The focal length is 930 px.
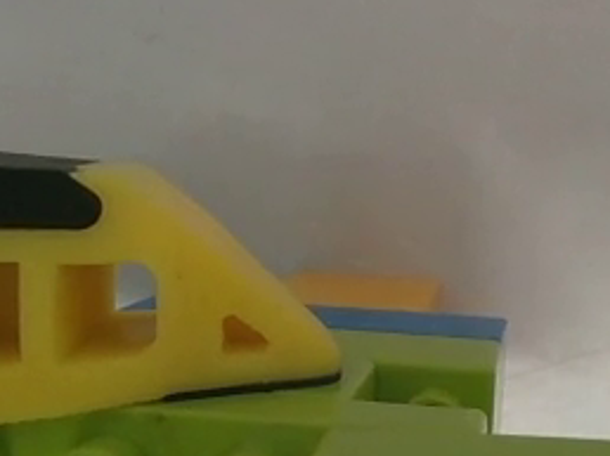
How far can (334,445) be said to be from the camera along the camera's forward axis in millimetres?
87

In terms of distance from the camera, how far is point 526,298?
0.631ft

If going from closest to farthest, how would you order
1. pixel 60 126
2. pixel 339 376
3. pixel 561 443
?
pixel 561 443 < pixel 339 376 < pixel 60 126

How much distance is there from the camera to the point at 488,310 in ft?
0.639

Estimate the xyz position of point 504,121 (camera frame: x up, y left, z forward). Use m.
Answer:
(0.022, -0.042, 0.191)

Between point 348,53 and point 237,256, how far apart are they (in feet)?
0.329

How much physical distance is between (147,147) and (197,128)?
0.49 inches

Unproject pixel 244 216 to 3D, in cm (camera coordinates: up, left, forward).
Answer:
(0.3, 1.3, 20.9)

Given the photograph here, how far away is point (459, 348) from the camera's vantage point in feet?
0.417

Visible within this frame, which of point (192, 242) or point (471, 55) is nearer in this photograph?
point (192, 242)

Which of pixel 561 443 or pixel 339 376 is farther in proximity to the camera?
pixel 339 376

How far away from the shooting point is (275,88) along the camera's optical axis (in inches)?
8.05

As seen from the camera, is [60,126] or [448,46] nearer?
[448,46]

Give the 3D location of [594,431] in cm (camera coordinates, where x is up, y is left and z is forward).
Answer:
(-4.3, -6.2, 19.0)

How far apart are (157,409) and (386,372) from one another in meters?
0.031

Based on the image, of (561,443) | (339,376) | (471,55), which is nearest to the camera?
(561,443)

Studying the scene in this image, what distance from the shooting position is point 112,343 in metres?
0.104

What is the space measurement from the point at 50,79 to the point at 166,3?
1.26 inches

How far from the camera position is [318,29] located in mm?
201

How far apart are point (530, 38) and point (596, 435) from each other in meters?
0.085

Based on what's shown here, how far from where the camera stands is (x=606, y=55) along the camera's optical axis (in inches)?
7.24

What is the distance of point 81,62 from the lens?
0.711 feet

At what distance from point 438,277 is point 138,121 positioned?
75 millimetres
